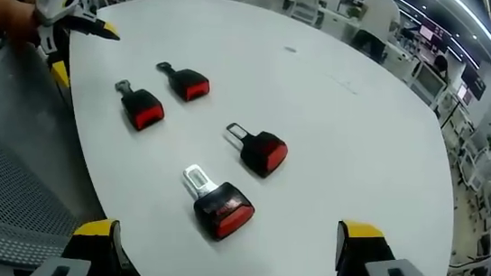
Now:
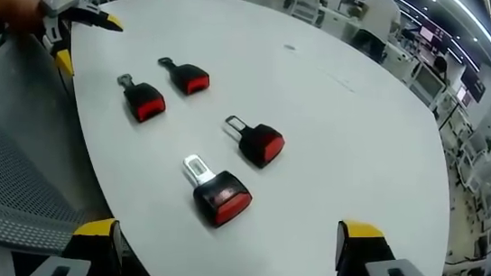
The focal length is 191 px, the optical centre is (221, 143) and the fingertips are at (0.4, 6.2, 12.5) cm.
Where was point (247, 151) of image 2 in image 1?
[249, 160]
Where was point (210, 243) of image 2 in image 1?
[211, 257]
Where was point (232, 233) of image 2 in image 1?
[234, 246]
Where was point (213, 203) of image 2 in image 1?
[214, 216]
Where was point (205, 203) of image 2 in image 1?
[206, 216]
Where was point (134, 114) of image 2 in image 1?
[132, 122]
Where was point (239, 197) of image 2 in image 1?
[241, 209]
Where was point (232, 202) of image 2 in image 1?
[234, 215]
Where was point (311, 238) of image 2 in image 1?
[314, 246]
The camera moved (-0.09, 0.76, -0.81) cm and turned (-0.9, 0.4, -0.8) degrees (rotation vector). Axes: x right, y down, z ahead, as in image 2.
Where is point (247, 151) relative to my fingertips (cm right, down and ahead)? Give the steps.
In image 1: (249, 160)
Lens distortion: small
Without the rotation = (249, 160) rotated by (0.9, -0.4, 0.8) degrees = (247, 157)
Disparity in y = 157 - 151 = 6 px, too small to triangulate
Depth ~ 25.1 cm
Right of the camera = (x - centre x) * depth / focal length = (247 - 221) * 25.1 / 191 = 3.4 cm
Down from the camera = (y - centre y) * depth / focal length = (151 - 143) * 25.1 / 191 = 1.1 cm
From the fingertips = (right, down, depth) - fingertips = (3.4, 1.1, 25.1) - (0.4, 6.2, 12.5) = (3.0, -5.1, 12.6) cm
Would the fingertips close on that exact spot? no
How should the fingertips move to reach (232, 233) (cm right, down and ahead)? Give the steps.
In image 1: (234, 246)
Lens distortion: too large to triangulate
Depth ~ 18.8 cm
Right of the camera ~ 1.2 cm
Down from the camera ~ 9.6 cm
From the fingertips = (right, down, depth) - fingertips = (1.2, 9.6, 18.8) - (0.4, 6.2, 12.5) = (0.8, 3.4, 6.3) cm
Would the fingertips close on that exact spot? no
